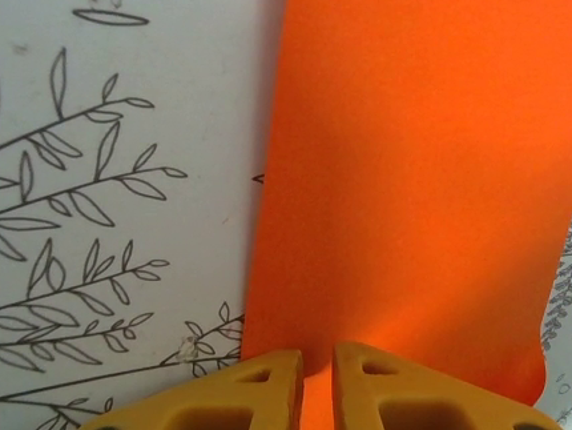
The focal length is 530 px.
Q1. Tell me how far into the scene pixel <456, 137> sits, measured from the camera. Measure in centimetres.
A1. 9.3 centimetres

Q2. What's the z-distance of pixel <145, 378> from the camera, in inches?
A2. 3.1 inches

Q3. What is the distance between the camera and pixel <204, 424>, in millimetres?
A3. 75 millimetres

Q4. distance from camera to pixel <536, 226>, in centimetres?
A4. 12.3 centimetres

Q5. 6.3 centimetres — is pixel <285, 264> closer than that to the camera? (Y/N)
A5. N

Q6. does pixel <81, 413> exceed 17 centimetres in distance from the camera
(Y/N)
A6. N

